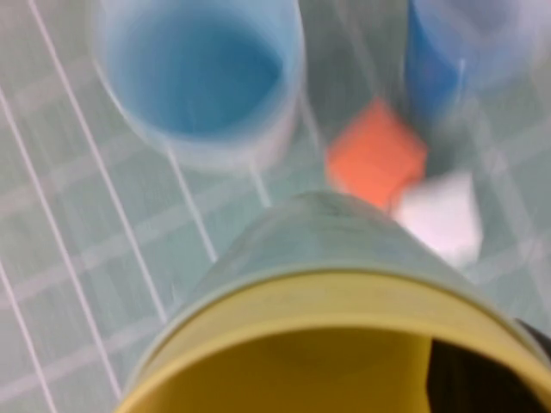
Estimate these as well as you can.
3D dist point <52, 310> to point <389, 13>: 26.4 centimeters
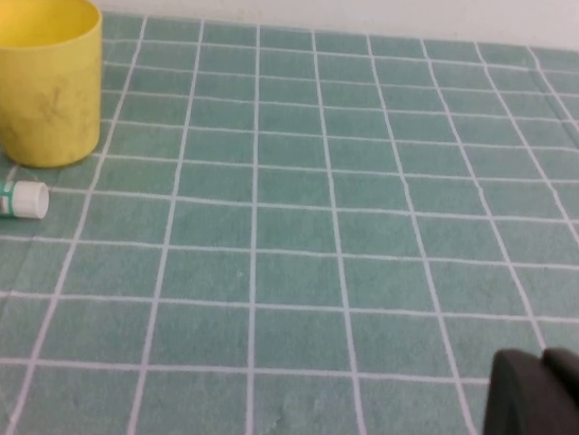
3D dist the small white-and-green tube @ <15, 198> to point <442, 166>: 25.0 centimeters
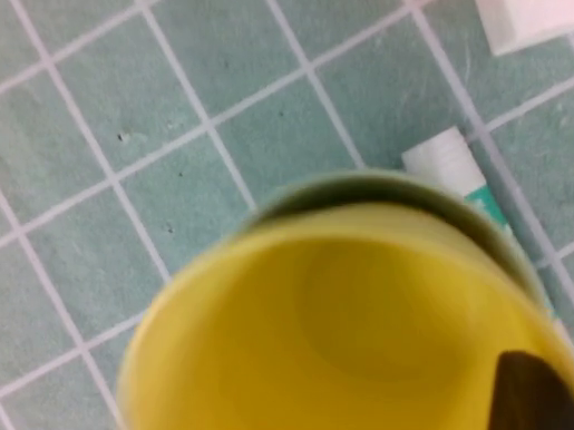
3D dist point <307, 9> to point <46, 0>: 9.6 centimeters
